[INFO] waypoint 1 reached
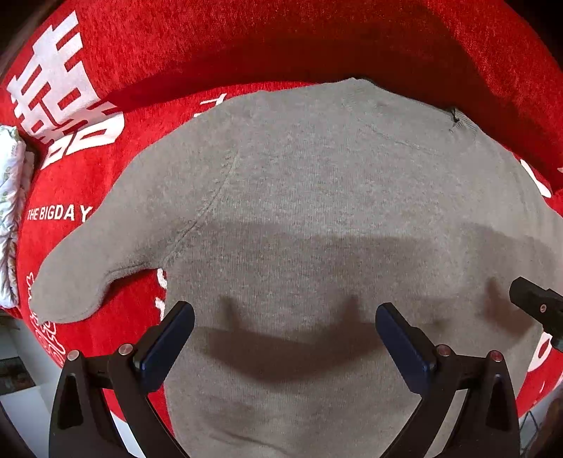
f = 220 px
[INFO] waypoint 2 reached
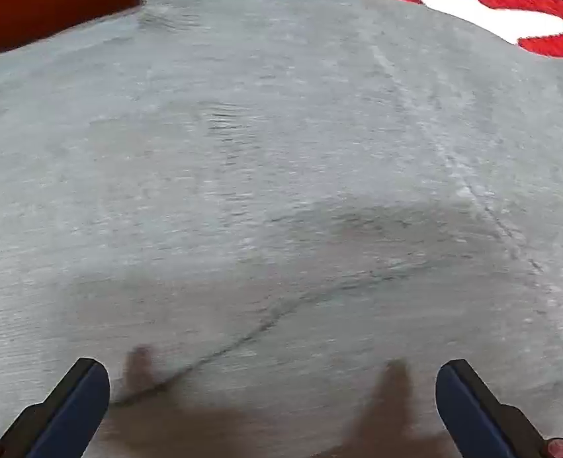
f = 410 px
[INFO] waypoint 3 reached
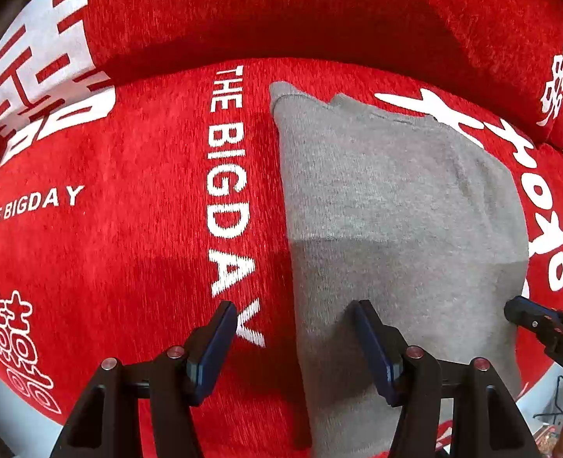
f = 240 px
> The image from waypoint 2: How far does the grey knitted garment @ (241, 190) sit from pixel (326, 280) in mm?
47 mm
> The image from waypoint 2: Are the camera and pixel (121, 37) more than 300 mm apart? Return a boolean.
false
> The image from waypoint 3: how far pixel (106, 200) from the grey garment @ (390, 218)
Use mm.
268 mm
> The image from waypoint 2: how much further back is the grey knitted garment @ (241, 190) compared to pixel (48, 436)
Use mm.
83 mm
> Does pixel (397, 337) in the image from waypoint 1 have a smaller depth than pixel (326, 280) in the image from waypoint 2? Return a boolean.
true
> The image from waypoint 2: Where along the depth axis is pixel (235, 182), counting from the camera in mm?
156 mm
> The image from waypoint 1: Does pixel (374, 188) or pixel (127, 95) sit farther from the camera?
pixel (127, 95)
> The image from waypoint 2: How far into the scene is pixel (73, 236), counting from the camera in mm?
144 mm
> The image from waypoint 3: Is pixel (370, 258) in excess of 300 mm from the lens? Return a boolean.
false
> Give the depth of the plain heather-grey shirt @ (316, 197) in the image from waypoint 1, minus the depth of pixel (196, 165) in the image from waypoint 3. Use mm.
-60 mm
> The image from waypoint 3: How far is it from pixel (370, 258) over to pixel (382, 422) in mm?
102 mm
